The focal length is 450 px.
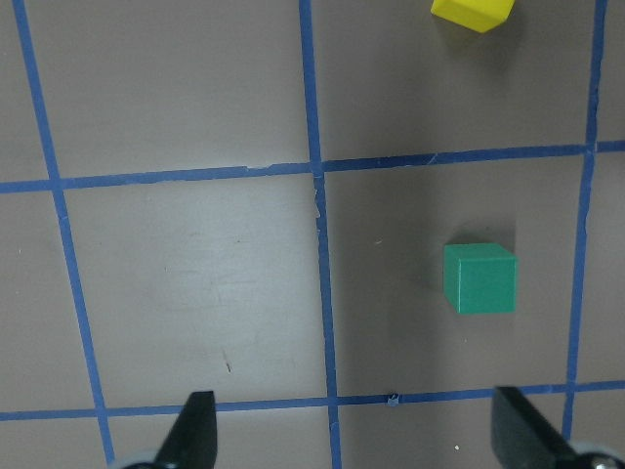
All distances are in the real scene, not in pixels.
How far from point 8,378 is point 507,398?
1.657 feet

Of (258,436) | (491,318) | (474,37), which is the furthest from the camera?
(258,436)

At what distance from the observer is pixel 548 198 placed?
0.410 m

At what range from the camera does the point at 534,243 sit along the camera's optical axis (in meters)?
0.421

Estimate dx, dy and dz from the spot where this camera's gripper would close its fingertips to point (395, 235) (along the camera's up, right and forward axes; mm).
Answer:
(58, 63, 261)

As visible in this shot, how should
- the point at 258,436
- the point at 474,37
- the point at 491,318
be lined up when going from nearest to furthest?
1. the point at 474,37
2. the point at 491,318
3. the point at 258,436

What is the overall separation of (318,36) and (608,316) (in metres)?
0.377

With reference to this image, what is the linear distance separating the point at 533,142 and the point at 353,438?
34.0 cm

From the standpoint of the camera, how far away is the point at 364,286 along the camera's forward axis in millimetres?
433

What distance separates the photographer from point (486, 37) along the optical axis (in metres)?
0.379

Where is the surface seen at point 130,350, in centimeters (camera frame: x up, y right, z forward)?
(-11.4, -18.5, 45.3)

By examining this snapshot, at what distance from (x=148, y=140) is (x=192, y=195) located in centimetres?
6.1

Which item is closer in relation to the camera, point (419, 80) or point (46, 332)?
point (419, 80)

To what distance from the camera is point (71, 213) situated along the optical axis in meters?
0.420

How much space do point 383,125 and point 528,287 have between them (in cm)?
20.8

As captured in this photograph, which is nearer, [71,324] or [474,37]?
[474,37]

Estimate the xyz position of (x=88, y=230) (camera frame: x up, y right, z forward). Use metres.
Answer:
(0.006, -0.212, 0.424)

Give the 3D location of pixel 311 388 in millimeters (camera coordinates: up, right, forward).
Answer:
(-154, -4, 460)

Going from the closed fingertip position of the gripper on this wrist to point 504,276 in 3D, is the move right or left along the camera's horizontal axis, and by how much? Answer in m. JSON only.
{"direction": "right", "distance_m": 0.145}

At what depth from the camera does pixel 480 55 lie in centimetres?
38.2

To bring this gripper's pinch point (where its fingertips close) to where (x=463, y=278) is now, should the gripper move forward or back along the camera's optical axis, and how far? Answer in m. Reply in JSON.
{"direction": "forward", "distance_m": 0.219}

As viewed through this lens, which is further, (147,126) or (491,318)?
(491,318)

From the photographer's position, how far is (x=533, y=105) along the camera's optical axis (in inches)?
15.40

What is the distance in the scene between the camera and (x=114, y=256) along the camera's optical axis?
1.409 ft

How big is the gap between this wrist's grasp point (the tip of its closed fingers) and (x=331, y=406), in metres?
0.327

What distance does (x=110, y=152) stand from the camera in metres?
0.406

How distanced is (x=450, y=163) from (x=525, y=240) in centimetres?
10.3
